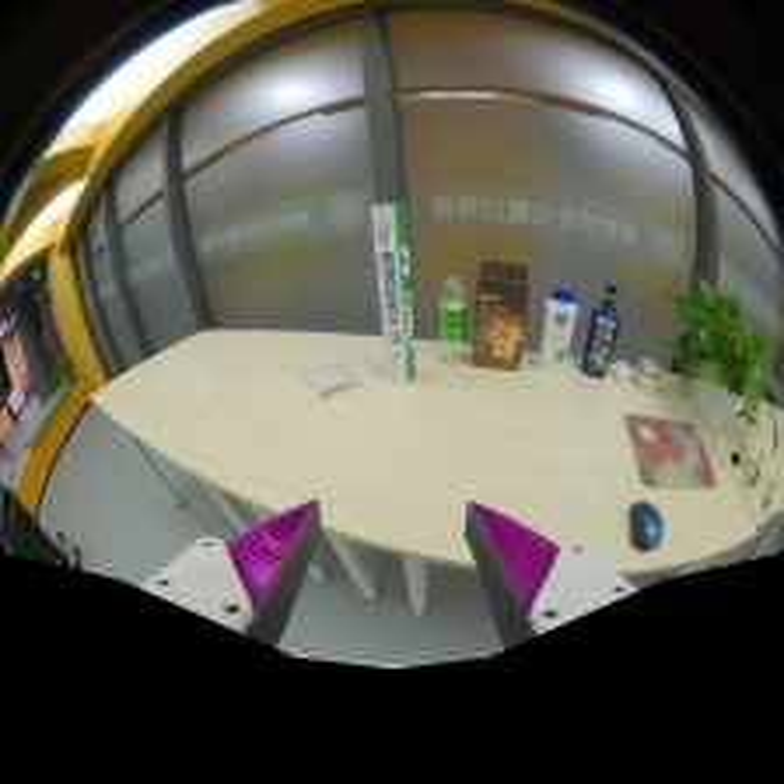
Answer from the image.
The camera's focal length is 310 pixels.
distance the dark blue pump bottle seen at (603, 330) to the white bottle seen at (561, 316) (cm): 11.8
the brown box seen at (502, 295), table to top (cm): 24.2
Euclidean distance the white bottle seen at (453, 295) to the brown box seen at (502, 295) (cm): 11.1
